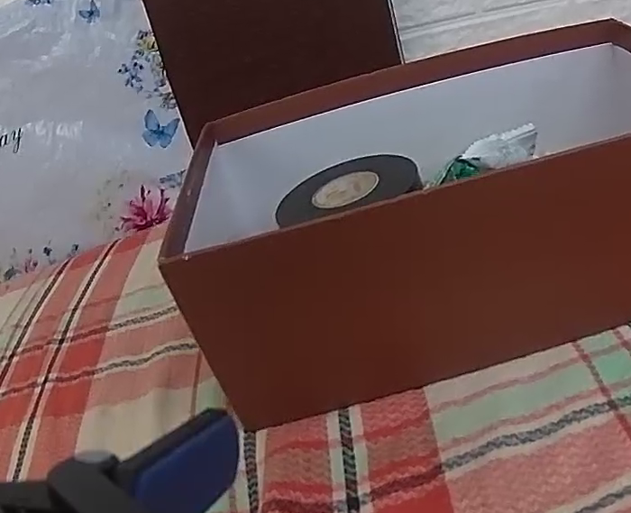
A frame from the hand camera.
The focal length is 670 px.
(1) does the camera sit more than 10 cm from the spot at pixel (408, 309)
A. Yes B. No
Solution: A. Yes
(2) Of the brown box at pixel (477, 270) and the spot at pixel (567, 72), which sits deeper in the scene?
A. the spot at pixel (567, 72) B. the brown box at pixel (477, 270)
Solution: A. the spot at pixel (567, 72)
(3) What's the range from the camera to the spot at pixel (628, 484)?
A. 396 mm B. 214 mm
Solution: B. 214 mm
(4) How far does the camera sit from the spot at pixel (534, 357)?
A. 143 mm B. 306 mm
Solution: B. 306 mm
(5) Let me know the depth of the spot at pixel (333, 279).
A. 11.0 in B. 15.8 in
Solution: A. 11.0 in
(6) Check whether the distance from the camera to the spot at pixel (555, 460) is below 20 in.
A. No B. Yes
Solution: B. Yes
